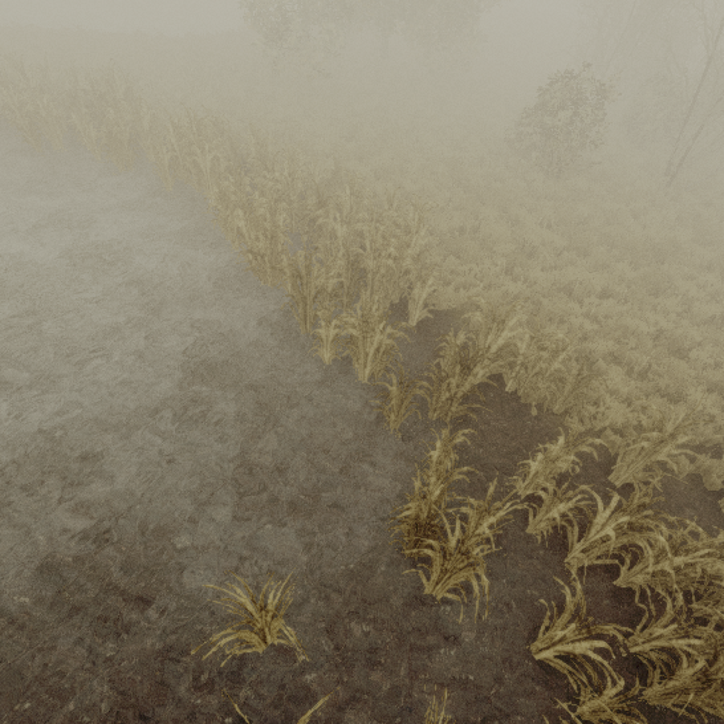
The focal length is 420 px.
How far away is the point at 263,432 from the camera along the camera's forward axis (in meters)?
6.84

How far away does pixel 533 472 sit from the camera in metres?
6.00

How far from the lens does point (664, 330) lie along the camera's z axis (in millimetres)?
9499

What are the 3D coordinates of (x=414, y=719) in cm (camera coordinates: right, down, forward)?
(56, 378, 459)

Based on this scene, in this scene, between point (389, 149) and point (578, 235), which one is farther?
point (389, 149)

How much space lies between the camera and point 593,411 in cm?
725

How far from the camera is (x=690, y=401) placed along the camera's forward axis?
750cm

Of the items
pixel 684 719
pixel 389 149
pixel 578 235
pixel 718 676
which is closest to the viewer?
pixel 718 676

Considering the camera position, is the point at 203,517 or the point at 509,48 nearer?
the point at 203,517

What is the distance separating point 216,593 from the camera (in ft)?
17.2

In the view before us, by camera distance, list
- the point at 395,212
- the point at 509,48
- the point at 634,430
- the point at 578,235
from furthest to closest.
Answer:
1. the point at 509,48
2. the point at 578,235
3. the point at 395,212
4. the point at 634,430

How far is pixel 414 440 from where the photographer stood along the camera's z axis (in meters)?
6.99

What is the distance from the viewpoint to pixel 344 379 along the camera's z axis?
7751mm

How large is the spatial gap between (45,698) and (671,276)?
46.3ft

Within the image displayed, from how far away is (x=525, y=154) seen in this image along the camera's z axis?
1563 cm

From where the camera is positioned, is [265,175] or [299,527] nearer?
[299,527]

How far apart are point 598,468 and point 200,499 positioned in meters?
6.18

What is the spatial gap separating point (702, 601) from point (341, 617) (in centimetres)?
458

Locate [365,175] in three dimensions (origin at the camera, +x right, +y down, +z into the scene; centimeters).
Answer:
(10, -559, 1258)

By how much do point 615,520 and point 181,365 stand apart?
6984 mm

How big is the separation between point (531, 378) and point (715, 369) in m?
4.09

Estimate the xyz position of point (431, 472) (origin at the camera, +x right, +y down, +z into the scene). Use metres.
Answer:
(1.02, 1.62, 6.26)

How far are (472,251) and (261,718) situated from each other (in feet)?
30.0
